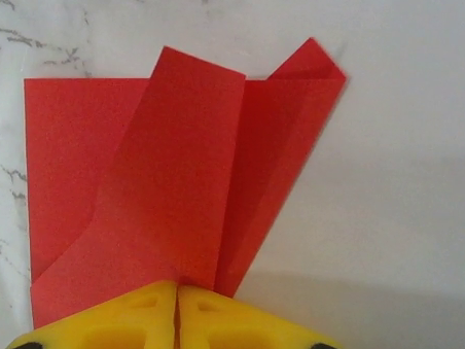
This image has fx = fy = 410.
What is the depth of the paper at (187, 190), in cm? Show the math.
Real span: about 5.1 cm
Edge pixels: (164, 48), (203, 285)
Apparent span = sqrt((203 - 164)^2 + (285 - 48)^2) = 240 px
Distance = focal length * real span / apparent span = 410 * 5.1 / 240 = 8.7 cm
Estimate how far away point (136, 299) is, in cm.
8.1
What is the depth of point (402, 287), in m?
0.067
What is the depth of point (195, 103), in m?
0.080
